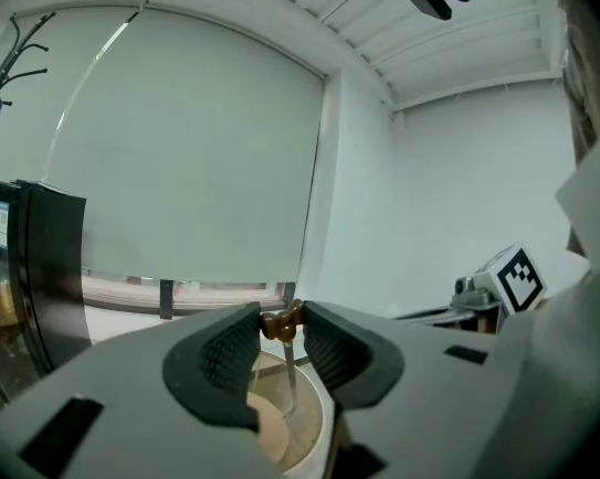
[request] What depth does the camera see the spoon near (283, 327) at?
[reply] ~11.2 centimeters
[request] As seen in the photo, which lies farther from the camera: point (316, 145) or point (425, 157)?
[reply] point (425, 157)
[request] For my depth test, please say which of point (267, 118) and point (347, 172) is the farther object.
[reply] point (347, 172)
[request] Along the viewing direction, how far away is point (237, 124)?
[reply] ~85.5 centimeters
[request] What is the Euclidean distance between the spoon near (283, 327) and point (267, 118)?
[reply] ~125.4 centimeters
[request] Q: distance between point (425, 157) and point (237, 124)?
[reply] ~191.9 centimeters
